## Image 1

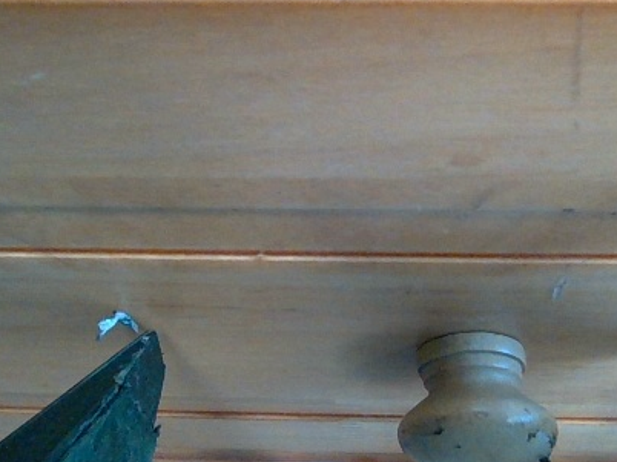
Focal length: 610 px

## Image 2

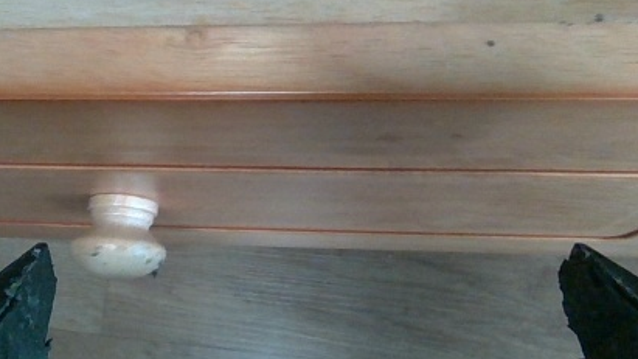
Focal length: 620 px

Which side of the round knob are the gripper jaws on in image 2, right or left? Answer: right
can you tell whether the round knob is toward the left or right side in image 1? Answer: right
